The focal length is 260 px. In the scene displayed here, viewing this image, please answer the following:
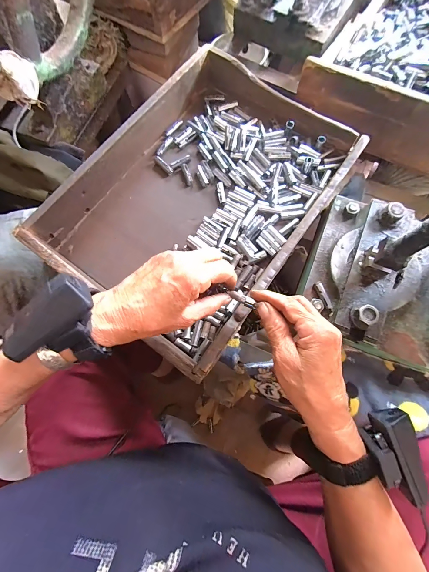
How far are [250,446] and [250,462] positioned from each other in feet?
0.13

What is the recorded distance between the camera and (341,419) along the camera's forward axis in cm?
23.5

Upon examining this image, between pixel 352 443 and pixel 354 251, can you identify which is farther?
pixel 354 251

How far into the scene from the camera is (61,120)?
51.8cm

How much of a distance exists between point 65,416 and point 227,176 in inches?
17.10

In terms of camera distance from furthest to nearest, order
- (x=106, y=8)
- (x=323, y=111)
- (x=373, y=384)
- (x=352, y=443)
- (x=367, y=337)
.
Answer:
(x=106, y=8) → (x=323, y=111) → (x=373, y=384) → (x=367, y=337) → (x=352, y=443)

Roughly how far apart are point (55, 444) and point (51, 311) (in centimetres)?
25.9

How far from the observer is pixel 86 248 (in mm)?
435

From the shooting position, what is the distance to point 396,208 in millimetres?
369

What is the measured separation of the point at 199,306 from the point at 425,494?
9.86 inches

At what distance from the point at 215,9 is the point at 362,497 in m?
1.78

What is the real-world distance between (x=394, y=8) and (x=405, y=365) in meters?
0.80

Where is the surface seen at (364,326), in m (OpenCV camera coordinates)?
(0.193, 0.052, 0.340)

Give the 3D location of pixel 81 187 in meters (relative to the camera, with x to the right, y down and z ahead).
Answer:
(-0.202, -0.149, 0.400)

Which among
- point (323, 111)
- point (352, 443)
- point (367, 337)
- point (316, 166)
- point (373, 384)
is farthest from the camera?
point (323, 111)

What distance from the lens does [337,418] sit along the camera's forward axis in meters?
0.23

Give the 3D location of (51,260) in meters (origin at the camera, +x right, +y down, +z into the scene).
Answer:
(-0.214, -0.033, 0.346)

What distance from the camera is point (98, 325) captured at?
8.96 inches

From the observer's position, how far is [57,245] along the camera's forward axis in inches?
16.88

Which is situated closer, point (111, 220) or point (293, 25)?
point (111, 220)

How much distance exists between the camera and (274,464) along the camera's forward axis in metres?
0.72

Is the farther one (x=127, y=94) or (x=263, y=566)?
(x=127, y=94)

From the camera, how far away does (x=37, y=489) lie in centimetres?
21.4
